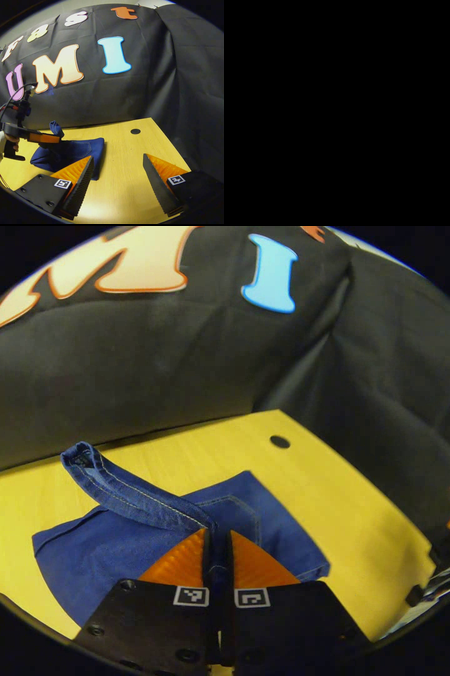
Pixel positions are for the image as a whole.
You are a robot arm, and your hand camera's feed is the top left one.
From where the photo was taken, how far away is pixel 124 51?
48.0 cm

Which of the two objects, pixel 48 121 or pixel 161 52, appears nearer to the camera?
pixel 161 52

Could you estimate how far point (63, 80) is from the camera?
0.532 m

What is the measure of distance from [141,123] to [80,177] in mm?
554

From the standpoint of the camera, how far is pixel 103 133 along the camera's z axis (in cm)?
55.6

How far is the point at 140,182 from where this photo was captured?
0.757 ft

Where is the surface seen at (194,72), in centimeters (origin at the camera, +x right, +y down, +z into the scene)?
(48.5, -27.7, 38.5)

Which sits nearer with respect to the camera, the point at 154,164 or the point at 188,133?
the point at 154,164

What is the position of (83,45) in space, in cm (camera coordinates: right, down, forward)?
(-18.6, -47.5, 47.1)

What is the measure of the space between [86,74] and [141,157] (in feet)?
1.835

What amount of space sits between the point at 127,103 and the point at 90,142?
0.337 meters

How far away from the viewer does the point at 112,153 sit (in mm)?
395

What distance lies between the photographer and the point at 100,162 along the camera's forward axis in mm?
347

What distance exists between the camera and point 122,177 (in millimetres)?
265

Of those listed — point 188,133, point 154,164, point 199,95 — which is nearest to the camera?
point 154,164

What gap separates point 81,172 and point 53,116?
0.664 meters

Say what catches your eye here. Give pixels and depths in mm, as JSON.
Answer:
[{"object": "jeans", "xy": [85, 146], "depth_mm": 426}]

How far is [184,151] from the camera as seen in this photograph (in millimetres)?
594
